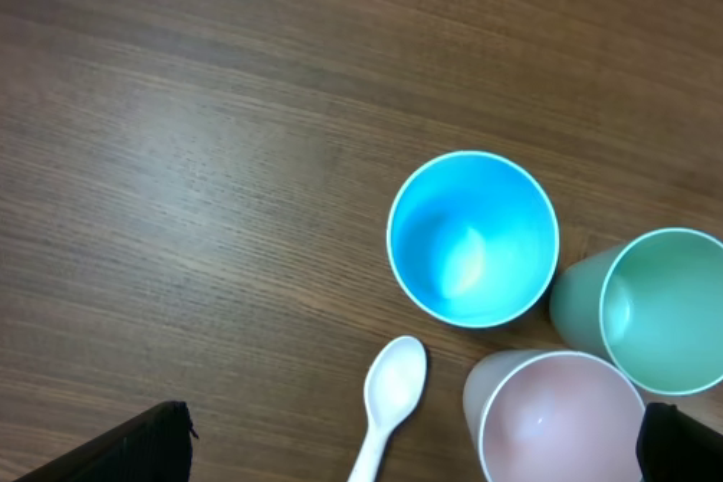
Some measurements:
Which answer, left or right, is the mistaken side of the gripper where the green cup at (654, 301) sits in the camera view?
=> Left.
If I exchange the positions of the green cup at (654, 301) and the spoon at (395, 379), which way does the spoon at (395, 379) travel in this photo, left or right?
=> Right.
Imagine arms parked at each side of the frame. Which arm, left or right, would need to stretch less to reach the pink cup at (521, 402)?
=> Right.
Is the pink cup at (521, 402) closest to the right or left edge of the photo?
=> Right.
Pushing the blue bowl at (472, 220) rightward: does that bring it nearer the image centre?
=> No.
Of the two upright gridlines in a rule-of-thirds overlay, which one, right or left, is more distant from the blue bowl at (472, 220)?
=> Left.
